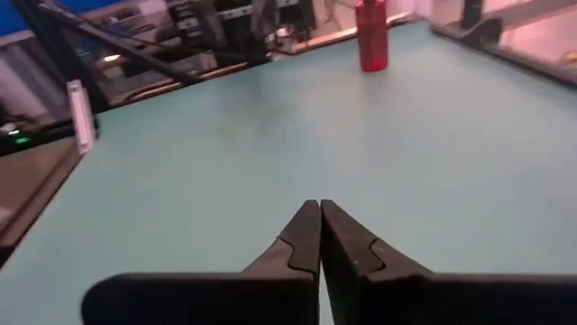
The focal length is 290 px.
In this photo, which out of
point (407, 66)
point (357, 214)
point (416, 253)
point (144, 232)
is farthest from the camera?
point (407, 66)

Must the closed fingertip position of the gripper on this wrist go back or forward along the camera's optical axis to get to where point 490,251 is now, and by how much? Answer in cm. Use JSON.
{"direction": "forward", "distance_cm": 11.9}

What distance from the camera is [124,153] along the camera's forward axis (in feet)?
1.67

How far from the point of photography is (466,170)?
30.0 cm

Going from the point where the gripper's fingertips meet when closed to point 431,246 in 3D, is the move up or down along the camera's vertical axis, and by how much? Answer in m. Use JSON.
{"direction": "down", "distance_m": 0.051}

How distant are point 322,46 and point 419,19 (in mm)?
236

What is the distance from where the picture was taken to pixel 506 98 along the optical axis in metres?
0.38

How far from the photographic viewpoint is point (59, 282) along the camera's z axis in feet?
1.02

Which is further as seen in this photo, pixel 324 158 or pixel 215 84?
pixel 215 84

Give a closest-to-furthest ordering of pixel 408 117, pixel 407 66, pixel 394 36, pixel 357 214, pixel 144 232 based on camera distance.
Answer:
pixel 357 214, pixel 144 232, pixel 408 117, pixel 407 66, pixel 394 36

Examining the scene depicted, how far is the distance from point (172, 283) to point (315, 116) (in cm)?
43.5

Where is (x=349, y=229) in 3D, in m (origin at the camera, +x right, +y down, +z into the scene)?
(0.016, 0.018, 0.079)

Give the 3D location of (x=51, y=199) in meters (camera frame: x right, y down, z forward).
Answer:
(-0.374, 0.056, 0.450)

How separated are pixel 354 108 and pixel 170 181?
29.3cm

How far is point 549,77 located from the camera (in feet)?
1.28

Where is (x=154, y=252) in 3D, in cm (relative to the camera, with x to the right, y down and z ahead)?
(-14.7, 9.6, 31.3)

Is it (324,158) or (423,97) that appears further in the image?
(423,97)

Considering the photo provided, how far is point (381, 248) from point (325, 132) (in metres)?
0.36

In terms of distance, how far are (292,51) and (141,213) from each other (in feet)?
1.62

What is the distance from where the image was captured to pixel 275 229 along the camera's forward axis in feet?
0.98

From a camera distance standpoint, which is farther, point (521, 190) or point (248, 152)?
point (248, 152)

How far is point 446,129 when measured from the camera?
0.36m

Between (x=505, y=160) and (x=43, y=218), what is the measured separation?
595 millimetres

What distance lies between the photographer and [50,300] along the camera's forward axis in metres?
0.29

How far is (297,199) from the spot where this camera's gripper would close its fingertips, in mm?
217

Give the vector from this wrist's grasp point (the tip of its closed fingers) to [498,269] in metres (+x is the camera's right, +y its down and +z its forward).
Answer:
(0.145, 0.061, 0.107)

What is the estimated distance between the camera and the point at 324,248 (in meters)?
0.09
